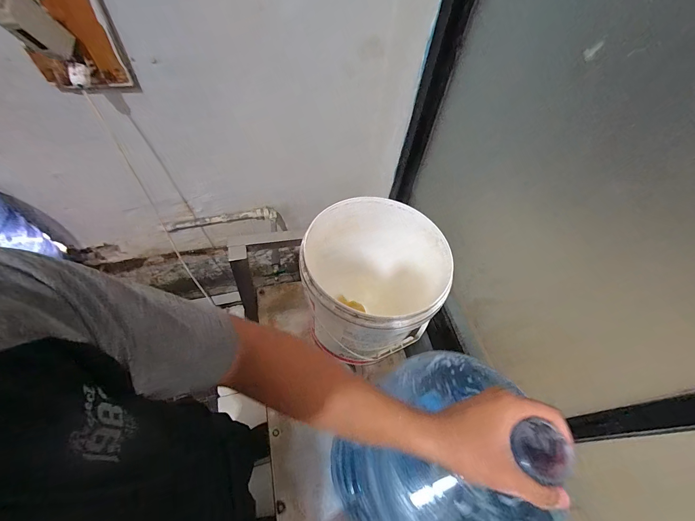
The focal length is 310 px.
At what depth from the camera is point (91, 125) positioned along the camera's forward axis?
768 millimetres

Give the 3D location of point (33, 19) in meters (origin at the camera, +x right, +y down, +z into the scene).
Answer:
(-0.553, -0.424, 0.544)

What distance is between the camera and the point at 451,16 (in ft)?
1.928

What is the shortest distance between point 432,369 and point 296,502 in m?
0.463

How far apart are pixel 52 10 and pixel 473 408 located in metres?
0.931

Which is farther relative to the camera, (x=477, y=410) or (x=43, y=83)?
(x=43, y=83)

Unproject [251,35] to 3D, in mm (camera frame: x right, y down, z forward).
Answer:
(-206, -480, 660)

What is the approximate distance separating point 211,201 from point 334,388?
91.0 centimetres

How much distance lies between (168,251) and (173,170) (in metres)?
0.361

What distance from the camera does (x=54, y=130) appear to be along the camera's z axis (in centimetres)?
75.3

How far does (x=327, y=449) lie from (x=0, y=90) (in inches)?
41.58

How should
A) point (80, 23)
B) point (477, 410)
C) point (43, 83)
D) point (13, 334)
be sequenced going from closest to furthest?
point (13, 334), point (477, 410), point (80, 23), point (43, 83)

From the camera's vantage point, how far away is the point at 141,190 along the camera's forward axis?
3.102 ft

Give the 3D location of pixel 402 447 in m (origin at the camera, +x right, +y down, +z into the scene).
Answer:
(0.055, 0.187, 0.309)

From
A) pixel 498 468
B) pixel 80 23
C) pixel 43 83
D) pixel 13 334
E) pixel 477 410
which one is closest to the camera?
pixel 13 334

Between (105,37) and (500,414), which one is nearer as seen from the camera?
(500,414)

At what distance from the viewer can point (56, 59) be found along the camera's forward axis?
597 mm

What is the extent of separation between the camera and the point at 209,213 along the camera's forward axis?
1086mm

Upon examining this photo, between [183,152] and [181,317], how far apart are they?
0.803 m

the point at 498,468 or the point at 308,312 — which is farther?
the point at 308,312

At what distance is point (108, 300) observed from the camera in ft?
0.837

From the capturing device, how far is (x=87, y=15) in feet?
1.915

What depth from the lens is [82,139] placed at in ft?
2.578
